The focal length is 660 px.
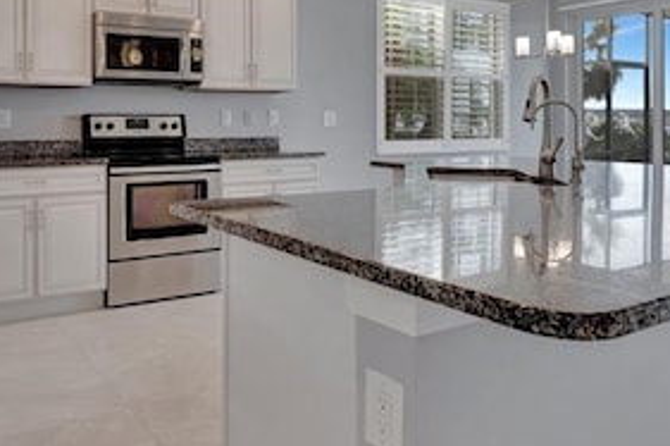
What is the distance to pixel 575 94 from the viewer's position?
7.01 metres

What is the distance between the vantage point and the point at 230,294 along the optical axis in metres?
1.63

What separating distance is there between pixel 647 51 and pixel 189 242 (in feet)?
15.5

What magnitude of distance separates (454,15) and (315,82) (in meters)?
1.77

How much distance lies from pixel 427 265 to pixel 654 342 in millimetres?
789

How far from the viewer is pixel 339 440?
131cm

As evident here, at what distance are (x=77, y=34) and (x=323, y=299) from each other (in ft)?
9.93

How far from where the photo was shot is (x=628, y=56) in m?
6.54

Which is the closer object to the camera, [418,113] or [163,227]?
[163,227]

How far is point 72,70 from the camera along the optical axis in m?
3.66

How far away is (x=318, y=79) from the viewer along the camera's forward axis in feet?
17.2

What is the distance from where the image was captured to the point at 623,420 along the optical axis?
1497 mm

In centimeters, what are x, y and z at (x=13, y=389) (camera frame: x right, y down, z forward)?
(-131, 67, 267)

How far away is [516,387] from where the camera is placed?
127 centimetres

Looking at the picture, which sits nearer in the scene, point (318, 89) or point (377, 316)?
point (377, 316)

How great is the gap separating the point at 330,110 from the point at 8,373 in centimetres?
327

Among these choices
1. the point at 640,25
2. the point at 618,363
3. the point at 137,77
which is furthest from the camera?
the point at 640,25

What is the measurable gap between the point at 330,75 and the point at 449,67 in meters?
1.42

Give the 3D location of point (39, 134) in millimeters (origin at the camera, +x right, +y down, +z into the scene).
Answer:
(-1837, -545, 3865)

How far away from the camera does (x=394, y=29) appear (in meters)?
5.72

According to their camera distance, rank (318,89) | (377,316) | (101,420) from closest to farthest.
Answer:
1. (377,316)
2. (101,420)
3. (318,89)

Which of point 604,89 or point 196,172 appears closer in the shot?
point 196,172

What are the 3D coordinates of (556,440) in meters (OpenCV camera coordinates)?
(0.39, 0.38, 1.36)
